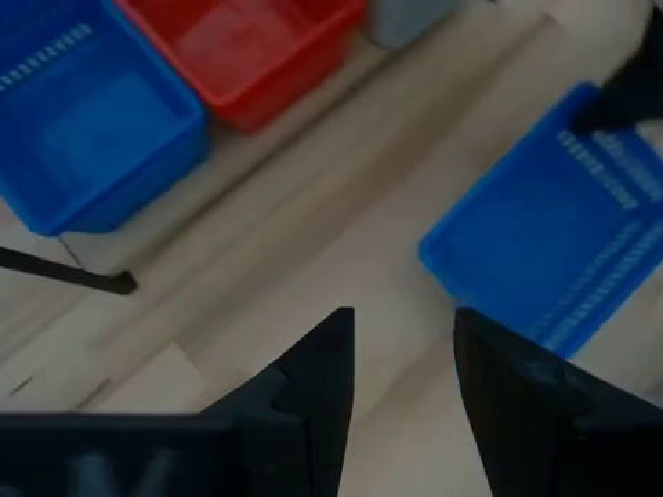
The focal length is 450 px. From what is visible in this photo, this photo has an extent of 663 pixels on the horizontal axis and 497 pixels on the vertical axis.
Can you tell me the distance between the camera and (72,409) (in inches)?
12.74

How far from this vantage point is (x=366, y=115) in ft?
1.206

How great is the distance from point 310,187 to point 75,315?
0.640 feet

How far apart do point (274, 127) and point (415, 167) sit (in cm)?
11.8

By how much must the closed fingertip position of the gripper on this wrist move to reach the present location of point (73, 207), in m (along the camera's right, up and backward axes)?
(-0.153, 0.041, -0.135)

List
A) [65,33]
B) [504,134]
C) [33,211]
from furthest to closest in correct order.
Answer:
[504,134] → [65,33] → [33,211]

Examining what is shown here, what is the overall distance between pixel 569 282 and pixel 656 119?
120mm

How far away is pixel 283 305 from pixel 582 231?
0.227m

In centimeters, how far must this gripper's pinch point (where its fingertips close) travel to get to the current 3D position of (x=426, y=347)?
22.9

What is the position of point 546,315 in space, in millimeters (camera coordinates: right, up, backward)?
(152, -47, -304)

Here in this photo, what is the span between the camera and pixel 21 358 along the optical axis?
332mm

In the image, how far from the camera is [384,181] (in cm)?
35.5

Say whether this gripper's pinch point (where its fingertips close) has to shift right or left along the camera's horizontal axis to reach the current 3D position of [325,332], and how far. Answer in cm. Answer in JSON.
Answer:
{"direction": "left", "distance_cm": 2.1}

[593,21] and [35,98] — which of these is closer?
[35,98]

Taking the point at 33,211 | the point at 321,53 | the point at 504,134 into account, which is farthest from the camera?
the point at 504,134

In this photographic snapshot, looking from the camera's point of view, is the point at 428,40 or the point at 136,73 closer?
the point at 136,73

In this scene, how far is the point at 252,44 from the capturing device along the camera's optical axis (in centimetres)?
34.4

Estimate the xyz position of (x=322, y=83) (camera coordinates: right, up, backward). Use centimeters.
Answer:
(-0.6, 13.0, -35.5)

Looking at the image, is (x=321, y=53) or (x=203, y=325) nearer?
(x=321, y=53)

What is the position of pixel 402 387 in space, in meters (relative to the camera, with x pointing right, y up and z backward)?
(0.052, -0.100, -0.319)

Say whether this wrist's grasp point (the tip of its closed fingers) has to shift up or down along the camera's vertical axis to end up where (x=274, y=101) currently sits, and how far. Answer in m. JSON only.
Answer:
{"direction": "up", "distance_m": 0.117}

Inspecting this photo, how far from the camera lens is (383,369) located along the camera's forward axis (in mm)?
322

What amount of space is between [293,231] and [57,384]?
0.197 meters

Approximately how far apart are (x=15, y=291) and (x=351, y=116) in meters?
0.284

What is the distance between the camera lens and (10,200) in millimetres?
242

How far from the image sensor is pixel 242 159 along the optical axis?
1.183 ft

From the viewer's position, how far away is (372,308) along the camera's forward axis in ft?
1.091
